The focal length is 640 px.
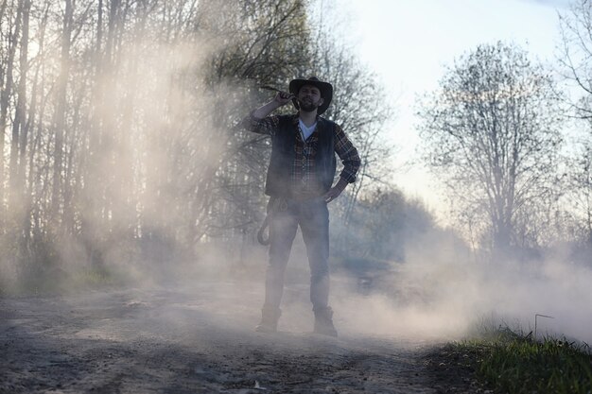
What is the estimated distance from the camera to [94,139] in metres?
15.7

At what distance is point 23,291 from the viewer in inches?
364

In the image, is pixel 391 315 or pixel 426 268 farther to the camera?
pixel 426 268

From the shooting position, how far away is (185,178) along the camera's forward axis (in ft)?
62.7

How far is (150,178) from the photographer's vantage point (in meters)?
18.6

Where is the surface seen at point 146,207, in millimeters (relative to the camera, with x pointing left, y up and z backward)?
(4318, -300, -18484)

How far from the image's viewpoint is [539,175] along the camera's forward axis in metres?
29.7

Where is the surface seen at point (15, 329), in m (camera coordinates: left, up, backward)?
(2.15, -1.02, -4.93)

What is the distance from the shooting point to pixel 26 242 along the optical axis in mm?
12867

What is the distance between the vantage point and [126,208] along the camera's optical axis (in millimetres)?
17469

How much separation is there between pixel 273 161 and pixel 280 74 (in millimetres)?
13309

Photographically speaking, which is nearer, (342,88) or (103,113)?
(103,113)

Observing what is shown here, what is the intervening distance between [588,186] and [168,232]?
679 inches

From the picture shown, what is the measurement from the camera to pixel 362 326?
7242 millimetres

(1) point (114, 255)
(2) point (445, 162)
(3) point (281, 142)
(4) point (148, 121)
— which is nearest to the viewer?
(3) point (281, 142)

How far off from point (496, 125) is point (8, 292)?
1022 inches

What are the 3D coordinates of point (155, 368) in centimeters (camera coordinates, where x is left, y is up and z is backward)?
(75, -92, -342)

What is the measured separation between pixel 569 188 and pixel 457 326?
2271 cm

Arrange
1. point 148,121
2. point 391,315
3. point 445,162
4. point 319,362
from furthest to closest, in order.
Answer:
point 445,162, point 148,121, point 391,315, point 319,362

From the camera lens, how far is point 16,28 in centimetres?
1788

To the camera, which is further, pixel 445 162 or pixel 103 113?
pixel 445 162

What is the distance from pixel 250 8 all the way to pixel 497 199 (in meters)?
17.6

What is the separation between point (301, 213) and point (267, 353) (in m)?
2.06
